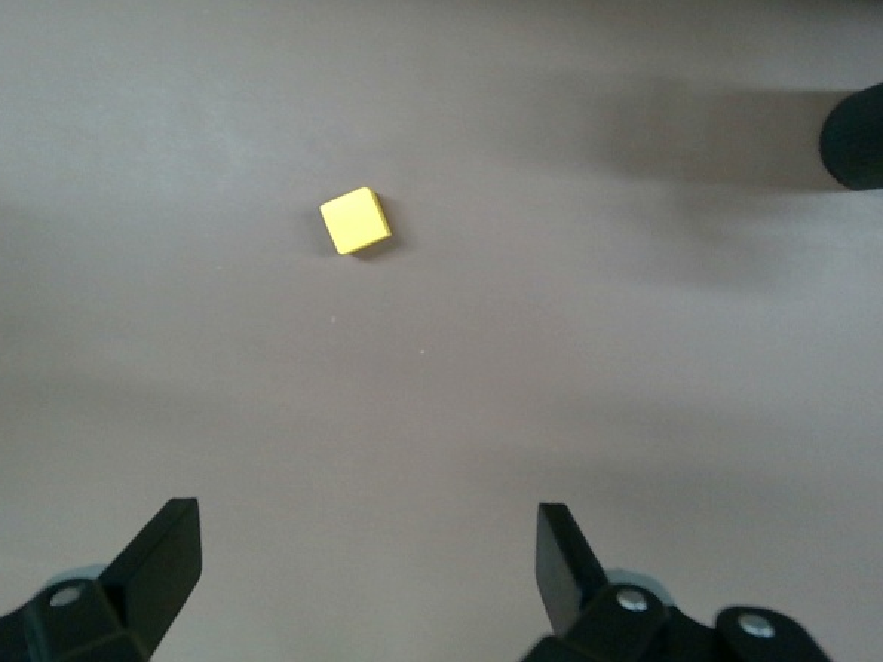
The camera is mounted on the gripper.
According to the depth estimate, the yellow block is 535 mm from the camera.
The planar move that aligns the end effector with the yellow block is 39 mm to the left and 102 mm up.
